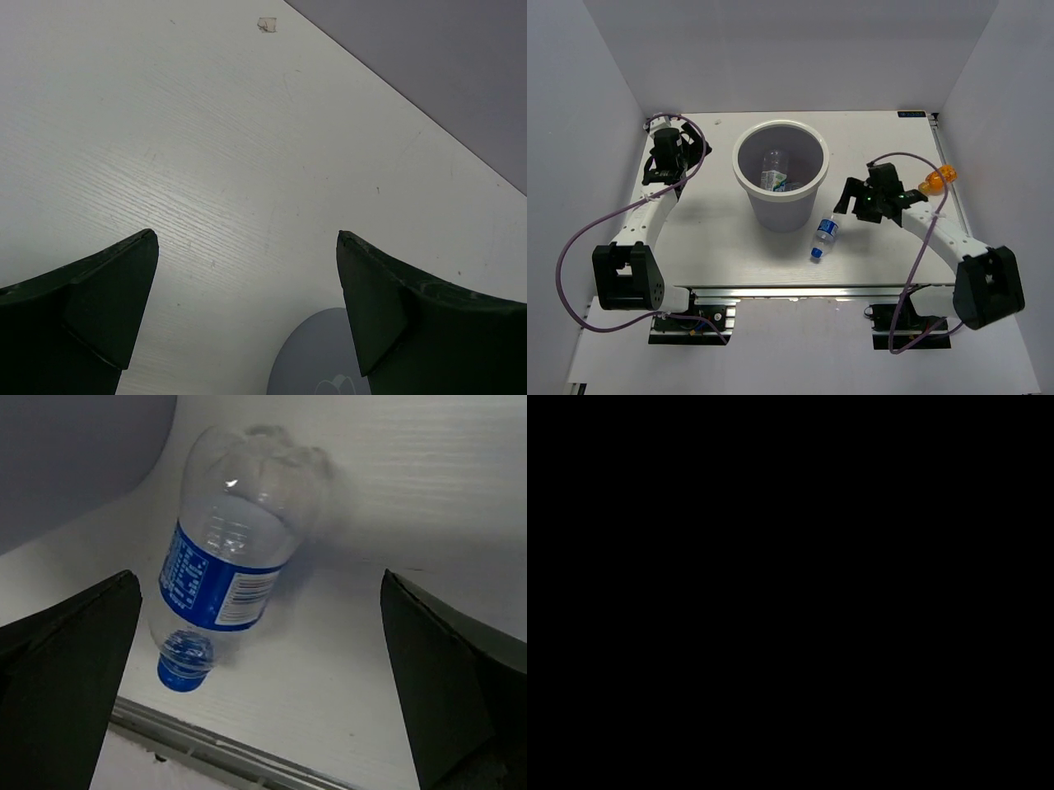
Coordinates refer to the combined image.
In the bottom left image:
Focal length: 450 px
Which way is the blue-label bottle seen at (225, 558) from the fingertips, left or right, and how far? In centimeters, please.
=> Maybe 1.6 cm to the left.
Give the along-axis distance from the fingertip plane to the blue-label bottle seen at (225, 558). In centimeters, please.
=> 2.9 cm forward.
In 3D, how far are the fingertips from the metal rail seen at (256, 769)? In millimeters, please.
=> It's 223 mm.
